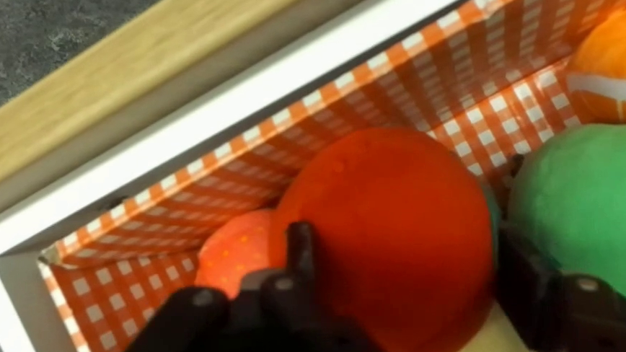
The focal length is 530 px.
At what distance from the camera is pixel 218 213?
7.89 inches

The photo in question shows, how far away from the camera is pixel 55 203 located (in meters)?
0.172

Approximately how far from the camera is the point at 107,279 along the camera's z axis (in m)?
0.196

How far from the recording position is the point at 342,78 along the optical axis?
145 mm

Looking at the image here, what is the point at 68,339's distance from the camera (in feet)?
0.650

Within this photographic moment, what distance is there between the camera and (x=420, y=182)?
0.500 ft

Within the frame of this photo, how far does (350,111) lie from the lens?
0.516 feet

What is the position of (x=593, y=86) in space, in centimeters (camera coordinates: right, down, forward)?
(9.4, -3.0, 18.1)

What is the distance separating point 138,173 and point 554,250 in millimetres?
134

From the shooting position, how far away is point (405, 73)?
0.147 metres

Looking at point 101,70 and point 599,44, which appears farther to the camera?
point 599,44

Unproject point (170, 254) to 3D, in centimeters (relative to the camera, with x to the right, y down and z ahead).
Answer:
(-6.1, 3.4, 22.5)

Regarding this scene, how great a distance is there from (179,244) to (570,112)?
167 millimetres

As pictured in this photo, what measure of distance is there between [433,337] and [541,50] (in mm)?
106

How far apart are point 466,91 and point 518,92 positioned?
0.134 ft

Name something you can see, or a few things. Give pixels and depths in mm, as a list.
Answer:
- checked basket (132, 298): 201 mm

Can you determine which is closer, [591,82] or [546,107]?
[591,82]

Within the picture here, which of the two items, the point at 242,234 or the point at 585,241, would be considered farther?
the point at 242,234
